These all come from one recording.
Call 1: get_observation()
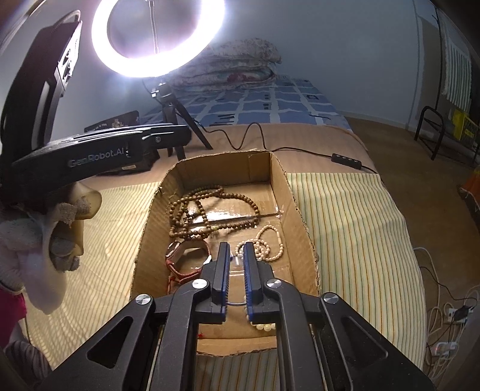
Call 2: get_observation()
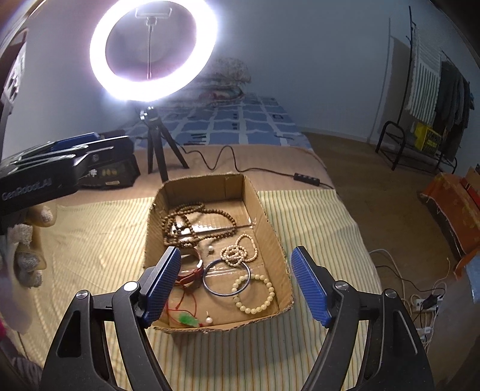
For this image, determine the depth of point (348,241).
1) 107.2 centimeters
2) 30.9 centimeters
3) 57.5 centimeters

2)

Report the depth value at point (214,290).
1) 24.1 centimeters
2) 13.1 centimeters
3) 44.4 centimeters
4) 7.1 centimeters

1)

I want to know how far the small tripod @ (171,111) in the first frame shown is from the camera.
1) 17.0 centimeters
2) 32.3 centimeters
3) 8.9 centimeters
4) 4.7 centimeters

2)

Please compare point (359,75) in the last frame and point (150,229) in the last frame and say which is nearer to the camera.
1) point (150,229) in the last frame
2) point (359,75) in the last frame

1)

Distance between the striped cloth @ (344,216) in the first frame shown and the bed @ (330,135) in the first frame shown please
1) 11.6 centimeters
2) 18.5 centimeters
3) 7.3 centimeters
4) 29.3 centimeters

4)

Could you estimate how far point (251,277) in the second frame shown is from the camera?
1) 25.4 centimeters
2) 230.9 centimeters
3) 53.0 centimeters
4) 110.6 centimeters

1)

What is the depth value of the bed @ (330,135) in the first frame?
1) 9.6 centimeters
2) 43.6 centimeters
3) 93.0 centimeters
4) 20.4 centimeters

2)

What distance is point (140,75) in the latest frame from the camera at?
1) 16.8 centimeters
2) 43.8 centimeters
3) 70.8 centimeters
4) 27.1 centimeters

4)

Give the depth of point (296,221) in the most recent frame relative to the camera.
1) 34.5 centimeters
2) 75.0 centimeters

1)

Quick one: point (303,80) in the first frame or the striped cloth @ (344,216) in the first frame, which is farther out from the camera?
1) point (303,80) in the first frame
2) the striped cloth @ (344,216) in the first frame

1)

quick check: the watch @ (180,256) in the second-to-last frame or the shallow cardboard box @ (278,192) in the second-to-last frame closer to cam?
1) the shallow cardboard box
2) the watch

2)

